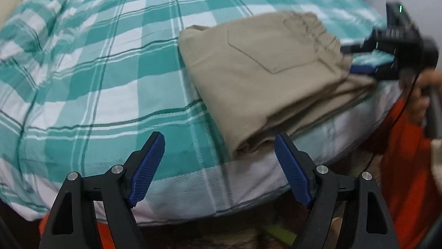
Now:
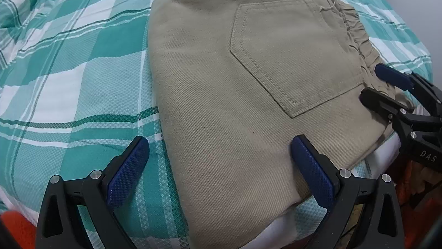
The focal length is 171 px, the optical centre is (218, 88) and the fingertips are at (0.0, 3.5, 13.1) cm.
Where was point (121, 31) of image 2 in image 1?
[157, 56]
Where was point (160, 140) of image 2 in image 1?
[203, 114]
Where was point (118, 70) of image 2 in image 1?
[164, 83]
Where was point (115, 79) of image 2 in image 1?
[164, 89]
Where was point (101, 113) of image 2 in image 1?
[160, 109]
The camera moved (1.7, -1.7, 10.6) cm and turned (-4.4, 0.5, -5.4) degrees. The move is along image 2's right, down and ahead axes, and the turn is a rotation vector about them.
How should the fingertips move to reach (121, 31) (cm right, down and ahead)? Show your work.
In image 1: (157, 56)
Lens distortion: too large to triangulate
Depth: about 18.6 cm
Right of the camera: about -12.5 cm
Down from the camera: about -7.4 cm
From the fingertips = (right, down, depth) - fingertips = (-12.5, -7.4, 18.6) - (0.0, 3.5, 13.1) = (-12.5, -10.9, 5.5) cm
Between the fingers? no
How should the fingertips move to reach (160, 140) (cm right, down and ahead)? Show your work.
In image 1: (203, 114)
Lens distortion: too large to triangulate
Depth: about 11.1 cm
Right of the camera: about -4.0 cm
Down from the camera: about 3.6 cm
From the fingertips = (right, down, depth) - fingertips = (-4.0, 3.6, 11.1) - (0.0, 3.5, 13.1) = (-4.0, 0.1, -2.0) cm
Between the fingers? maybe
